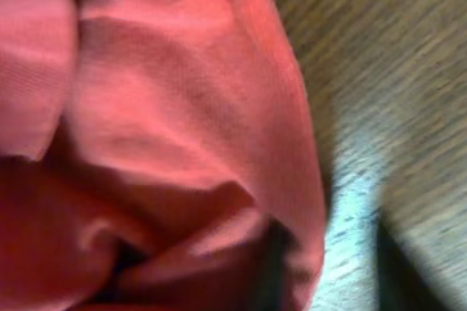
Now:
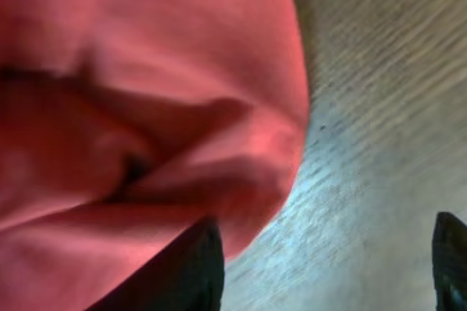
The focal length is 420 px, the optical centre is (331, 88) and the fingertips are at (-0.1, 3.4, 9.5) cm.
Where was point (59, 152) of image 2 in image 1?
[34, 250]
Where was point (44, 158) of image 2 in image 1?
[15, 257]
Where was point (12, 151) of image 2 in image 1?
out of view
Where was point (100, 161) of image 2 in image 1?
[87, 255]
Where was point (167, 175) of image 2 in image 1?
[165, 268]
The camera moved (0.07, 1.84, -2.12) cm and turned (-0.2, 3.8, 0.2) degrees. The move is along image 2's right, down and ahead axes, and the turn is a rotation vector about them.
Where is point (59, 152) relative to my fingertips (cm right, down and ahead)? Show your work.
In image 1: (34, 250)
Lens distortion: small
Without the rotation = (34, 250) rotated by (0.2, -3.8, -0.2) degrees = (-9, 258)
Parallax in y = 258 - 152 = 106 px
Pixels from centre = 258 - 88 = 170 px
Depth = (focal length * move down - pixels from centre * move ahead) / parallax = (420 * 1.84 - 170 * (-2.12)) / 106 = (772.8 - (-360.4)) / 106 = 1133.2 / 106 = 10.7 cm
Right of the camera = (x - centre x) * depth / focal length = (59 - 331) * 10.7 / 420 = -6.9 cm
Down from the camera = (y - centre y) * depth / focal length = (152 - 88) * 10.7 / 420 = 1.6 cm
From the fingertips = (right, down, depth) - fingertips = (-6.9, 1.6, 10.7) - (-0.1, 3.4, 9.5) = (-6.8, -1.8, 1.2) cm
Between the fingers? no
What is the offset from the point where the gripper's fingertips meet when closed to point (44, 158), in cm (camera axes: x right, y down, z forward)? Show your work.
In image 1: (15, 257)
Lens distortion: small
Without the rotation = (15, 257) rotated by (0.2, -3.8, -0.2) degrees = (-30, 266)
Parallax in y = 266 - 158 = 108 px
Pixels from centre = 266 - 88 = 178 px
Depth = (focal length * move down - pixels from centre * move ahead) / parallax = (420 * 1.84 - 178 * (-2.12)) / 108 = (772.8 - (-377.36)) / 108 = 1150.16 / 108 = 10.6 cm
Right of the camera ≈ -7.4 cm
Down from the camera ≈ 1.8 cm
From the fingertips = (right, down, depth) - fingertips = (-7.4, 1.8, 10.6) - (-0.1, 3.4, 9.5) = (-7.3, -1.6, 1.1) cm
Between the fingers? no
